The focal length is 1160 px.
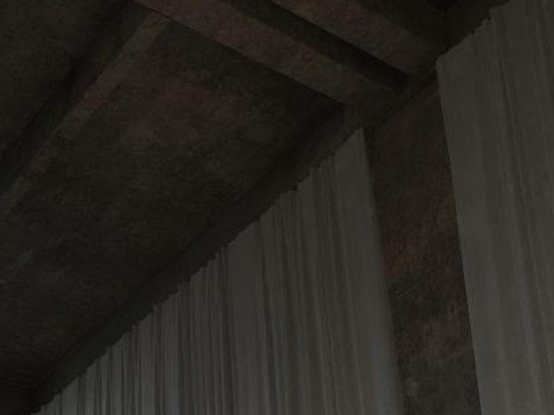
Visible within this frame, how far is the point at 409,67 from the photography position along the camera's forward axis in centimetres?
1169

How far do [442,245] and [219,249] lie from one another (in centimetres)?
412

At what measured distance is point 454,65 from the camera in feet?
36.6

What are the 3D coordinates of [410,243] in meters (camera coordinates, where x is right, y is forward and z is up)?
(1.26, 11.11, -0.33)

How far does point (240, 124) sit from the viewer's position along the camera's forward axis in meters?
13.1

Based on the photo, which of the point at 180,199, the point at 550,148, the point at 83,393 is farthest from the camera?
the point at 83,393

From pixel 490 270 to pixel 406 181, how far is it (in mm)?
1934

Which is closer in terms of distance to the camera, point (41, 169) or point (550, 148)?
point (550, 148)

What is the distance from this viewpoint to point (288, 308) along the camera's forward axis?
481 inches

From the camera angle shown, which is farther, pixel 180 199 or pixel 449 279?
pixel 180 199

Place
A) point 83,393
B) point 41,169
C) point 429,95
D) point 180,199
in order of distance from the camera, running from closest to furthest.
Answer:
point 429,95 → point 41,169 → point 180,199 → point 83,393

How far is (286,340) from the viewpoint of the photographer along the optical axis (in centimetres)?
1199

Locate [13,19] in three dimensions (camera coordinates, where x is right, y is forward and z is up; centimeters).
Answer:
(-245, 1180, 170)

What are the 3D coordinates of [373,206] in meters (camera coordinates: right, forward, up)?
(0.95, 11.57, 0.01)

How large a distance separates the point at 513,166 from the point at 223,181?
15.5 ft

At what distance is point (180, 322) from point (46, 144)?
2.85m

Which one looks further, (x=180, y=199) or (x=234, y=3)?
(x=180, y=199)

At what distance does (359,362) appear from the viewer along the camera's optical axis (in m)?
10.8

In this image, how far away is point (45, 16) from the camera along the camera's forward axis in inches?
464

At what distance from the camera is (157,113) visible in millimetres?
12922

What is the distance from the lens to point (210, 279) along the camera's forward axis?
13.7 metres

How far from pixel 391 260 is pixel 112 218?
4352 mm

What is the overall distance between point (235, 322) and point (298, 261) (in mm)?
1226
